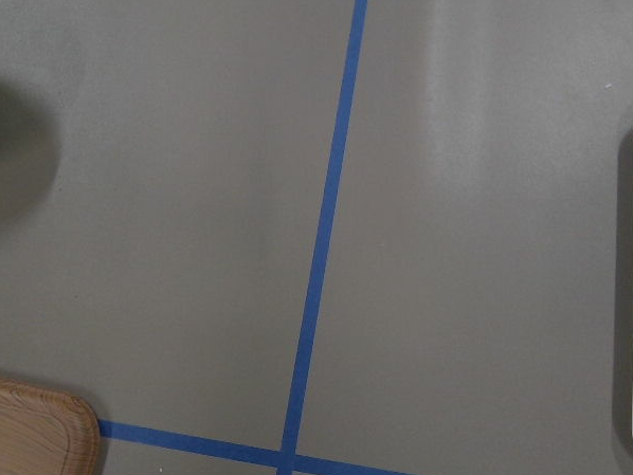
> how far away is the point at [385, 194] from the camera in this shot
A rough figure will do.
358 mm
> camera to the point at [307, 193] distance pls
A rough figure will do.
360 mm
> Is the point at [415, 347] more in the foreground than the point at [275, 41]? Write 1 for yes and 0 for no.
1
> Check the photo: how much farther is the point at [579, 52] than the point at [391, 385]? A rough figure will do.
60 mm
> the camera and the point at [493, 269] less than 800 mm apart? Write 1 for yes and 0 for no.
1
